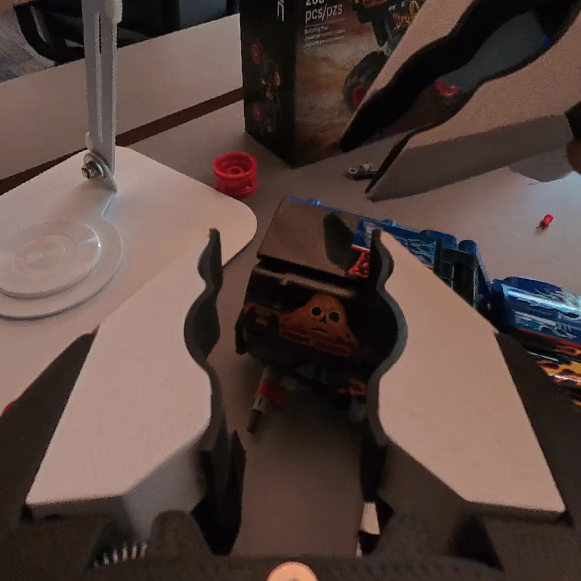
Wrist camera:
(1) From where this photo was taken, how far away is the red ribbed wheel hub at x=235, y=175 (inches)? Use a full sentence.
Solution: The red ribbed wheel hub at x=235, y=175 lies at roughly 12.6in from the camera.
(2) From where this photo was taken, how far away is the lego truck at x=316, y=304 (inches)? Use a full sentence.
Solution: The lego truck at x=316, y=304 lies at roughly 6.0in from the camera.
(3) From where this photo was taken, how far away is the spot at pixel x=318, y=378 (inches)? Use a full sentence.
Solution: The spot at pixel x=318, y=378 lies at roughly 7.7in from the camera.
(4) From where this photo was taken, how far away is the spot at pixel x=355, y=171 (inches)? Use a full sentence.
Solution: The spot at pixel x=355, y=171 lies at roughly 13.2in from the camera.
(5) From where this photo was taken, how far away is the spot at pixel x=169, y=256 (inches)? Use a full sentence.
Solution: The spot at pixel x=169, y=256 lies at roughly 11.0in from the camera.
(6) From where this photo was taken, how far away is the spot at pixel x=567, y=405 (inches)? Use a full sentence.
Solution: The spot at pixel x=567, y=405 lies at roughly 3.0in from the camera.
